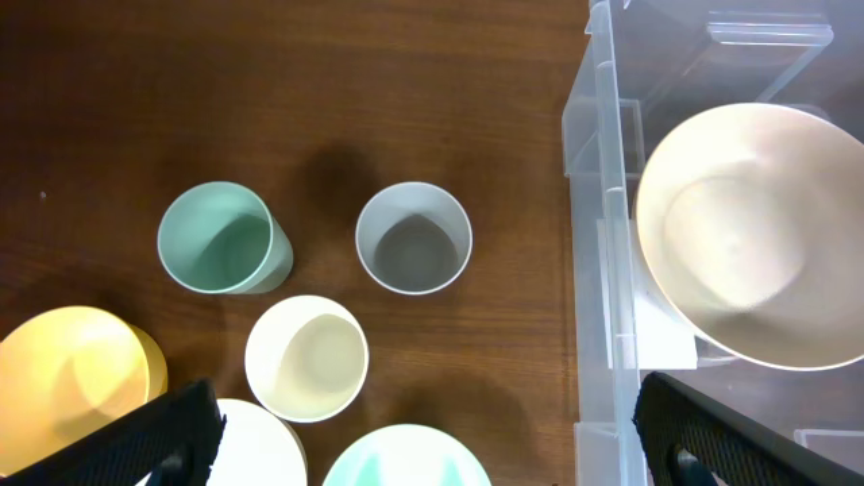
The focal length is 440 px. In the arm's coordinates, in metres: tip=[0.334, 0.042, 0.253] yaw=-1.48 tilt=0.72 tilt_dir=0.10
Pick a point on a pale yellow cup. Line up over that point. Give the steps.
Pale yellow cup: pixel (83, 362)
Where the gripper would land: (433, 372)
Error right in the picture ≈ -0.281 m
Error up in the picture ≈ 0.004 m
Picture right, in the arm's axes = (cos(yaw), sin(yaw)) = (cos(-1.48), sin(-1.48)) = (0.091, -0.996)
Picture up, in the arm's axes = (-sin(yaw), cos(yaw)) = (0.996, 0.091)
Move = error right · picture right + error up · picture up = -0.281 · (0.091, -0.996) + 0.004 · (0.996, 0.091) = (-0.022, 0.280) m
Goal = tip + move = (0.334, 0.042) + (-0.022, 0.280) = (0.312, 0.322) m
Distance to move = √((-0.022)² + 0.280²) = 0.281 m
Lined up before the move (within 0.02 m)? 0.281 ≥ 0.02, so no
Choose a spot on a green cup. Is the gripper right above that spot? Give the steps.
Green cup: pixel (226, 254)
Where the gripper would land: (433, 372)
Error right in the picture ≈ -0.173 m
Error up in the picture ≈ 0.093 m
Picture right, in the arm's axes = (cos(yaw), sin(yaw)) = (cos(-1.48), sin(-1.48)) = (0.091, -0.996)
Picture up, in the arm's axes = (-sin(yaw), cos(yaw)) = (0.996, 0.091)
Move = error right · picture right + error up · picture up = -0.173 · (0.091, -0.996) + 0.093 · (0.996, 0.091) = (0.077, 0.181) m
Goal = tip + move = (0.334, 0.042) + (0.077, 0.181) = (0.411, 0.223) m
Distance to move = √(0.077² + 0.181²) = 0.197 m
Lined up (within 0.02 m)? 0.197 ≥ 0.02, so no
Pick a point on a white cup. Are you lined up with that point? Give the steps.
White cup: pixel (415, 238)
Where the gripper would land: (433, 372)
Error right in the picture ≈ -0.017 m
Error up in the picture ≈ 0.111 m
Picture right, in the arm's axes = (cos(yaw), sin(yaw)) = (cos(-1.48), sin(-1.48)) = (0.091, -0.996)
Picture up, in the arm's axes = (-sin(yaw), cos(yaw)) = (0.996, 0.091)
Move = error right · picture right + error up · picture up = -0.017 · (0.091, -0.996) + 0.111 · (0.996, 0.091) = (0.109, 0.027) m
Goal = tip + move = (0.334, 0.042) + (0.109, 0.027) = (0.443, 0.069) m
Distance to move = √(0.109² + 0.027²) = 0.112 m
Lined up (within 0.02 m)? 0.112 ≥ 0.02, so no
